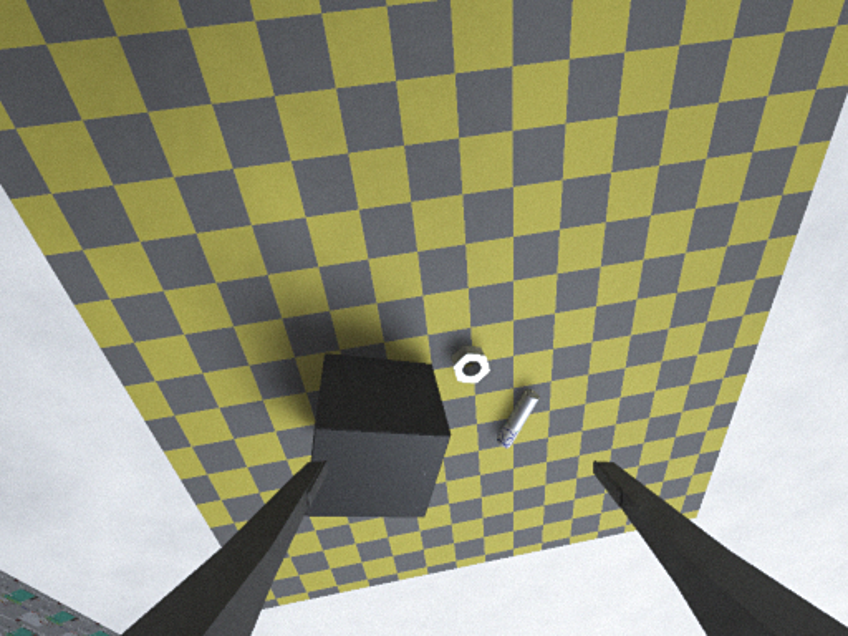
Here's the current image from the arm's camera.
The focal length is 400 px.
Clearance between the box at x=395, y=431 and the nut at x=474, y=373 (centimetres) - 1.2 cm
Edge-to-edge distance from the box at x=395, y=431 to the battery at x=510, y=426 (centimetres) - 5.8 cm
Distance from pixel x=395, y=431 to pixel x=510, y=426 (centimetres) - 10.9 cm
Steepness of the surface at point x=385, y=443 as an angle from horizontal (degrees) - 0°
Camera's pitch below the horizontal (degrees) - 60°
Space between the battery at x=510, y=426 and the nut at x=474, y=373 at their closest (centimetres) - 3.6 cm
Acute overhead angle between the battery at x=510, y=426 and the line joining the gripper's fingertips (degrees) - 68°
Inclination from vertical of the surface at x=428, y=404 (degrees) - 0°
